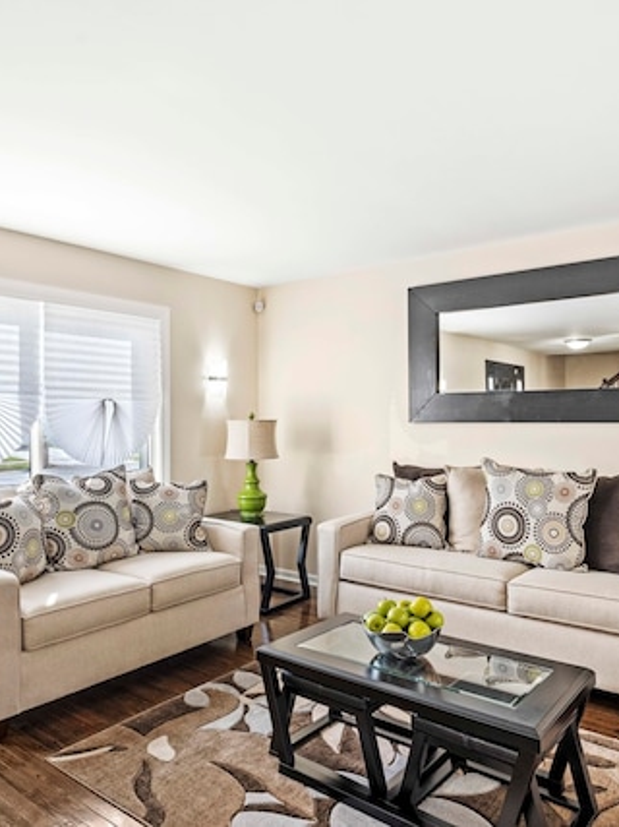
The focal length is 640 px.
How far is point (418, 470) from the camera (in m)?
4.14
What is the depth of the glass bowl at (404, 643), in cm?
219.7
